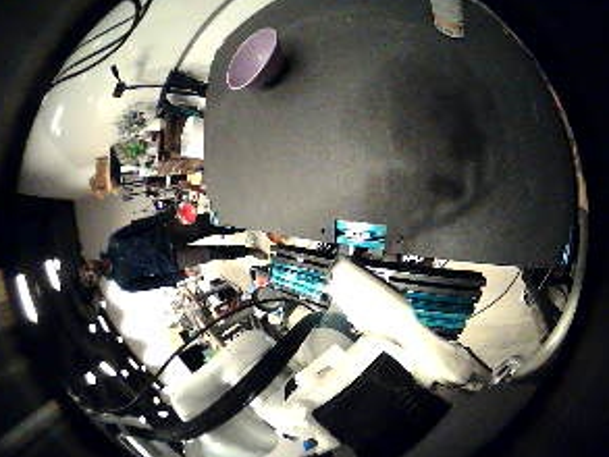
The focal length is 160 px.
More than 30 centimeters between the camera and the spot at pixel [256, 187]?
Yes

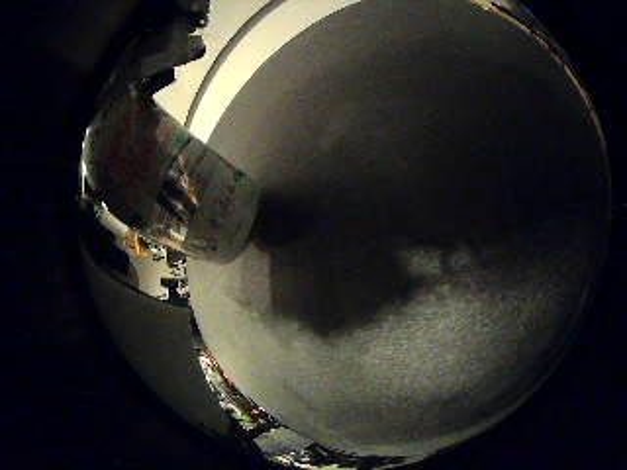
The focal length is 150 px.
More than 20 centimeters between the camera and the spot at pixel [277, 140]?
No

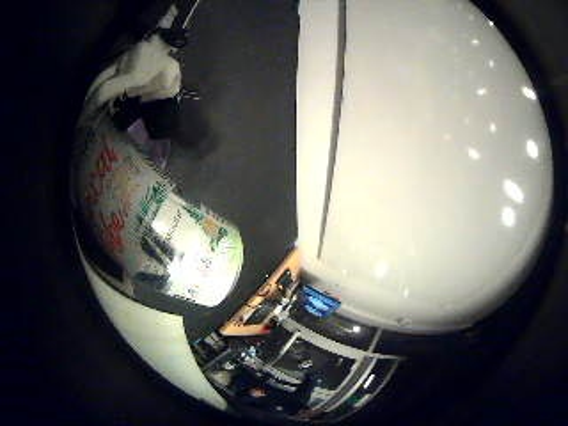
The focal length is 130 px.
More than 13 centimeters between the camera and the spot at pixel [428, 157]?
Yes

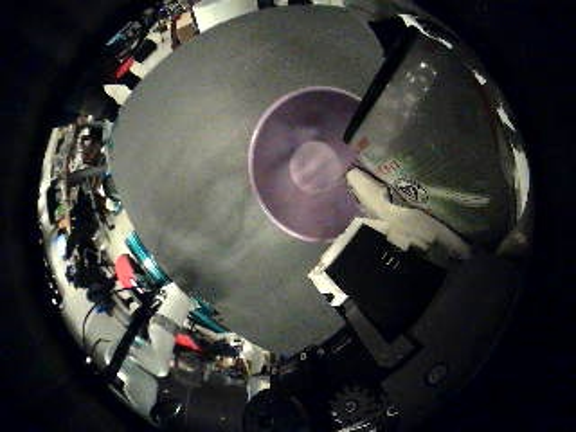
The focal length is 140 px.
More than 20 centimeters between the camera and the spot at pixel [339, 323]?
Yes

